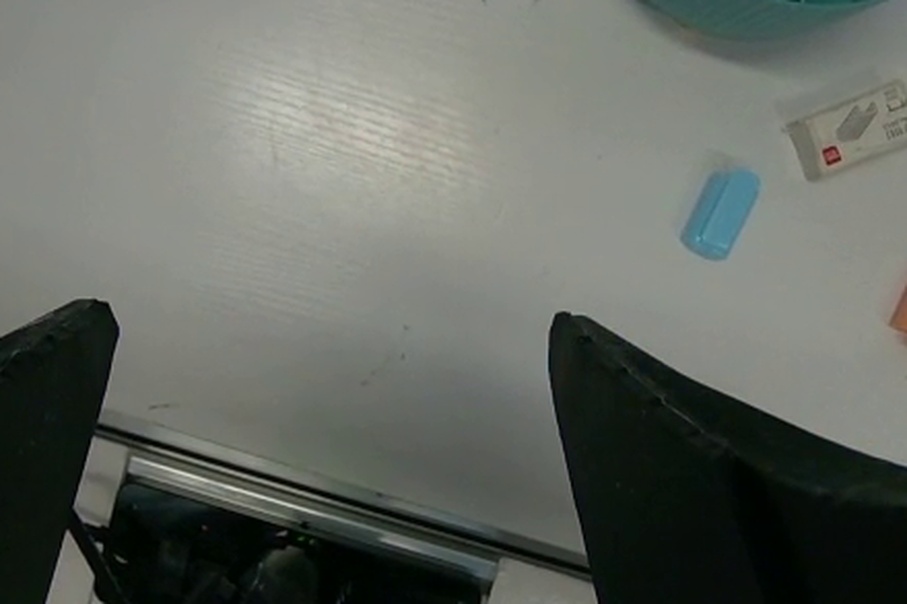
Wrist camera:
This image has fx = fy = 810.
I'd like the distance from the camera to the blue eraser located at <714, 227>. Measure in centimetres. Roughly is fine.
40
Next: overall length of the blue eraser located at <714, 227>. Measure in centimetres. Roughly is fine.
5
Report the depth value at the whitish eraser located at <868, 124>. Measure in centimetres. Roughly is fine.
39
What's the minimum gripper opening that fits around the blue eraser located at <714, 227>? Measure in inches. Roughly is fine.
1
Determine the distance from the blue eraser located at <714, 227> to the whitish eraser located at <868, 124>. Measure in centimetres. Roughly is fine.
9
